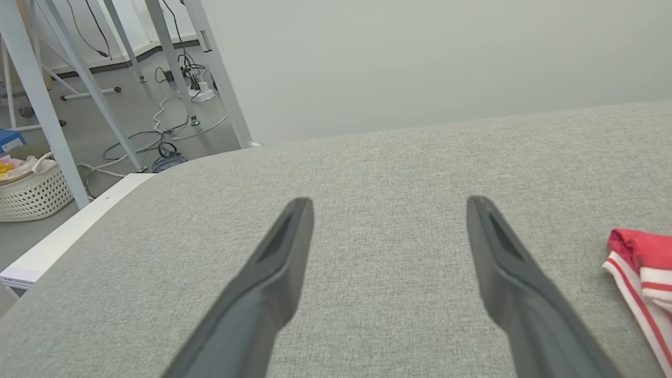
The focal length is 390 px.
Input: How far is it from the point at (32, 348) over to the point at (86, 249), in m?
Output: 0.12 m
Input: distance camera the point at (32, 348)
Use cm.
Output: 29 cm
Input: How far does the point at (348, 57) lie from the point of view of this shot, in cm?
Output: 64 cm
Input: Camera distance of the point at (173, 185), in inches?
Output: 18 in
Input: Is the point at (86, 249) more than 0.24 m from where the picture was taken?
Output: yes
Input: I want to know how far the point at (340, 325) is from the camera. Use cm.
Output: 23 cm
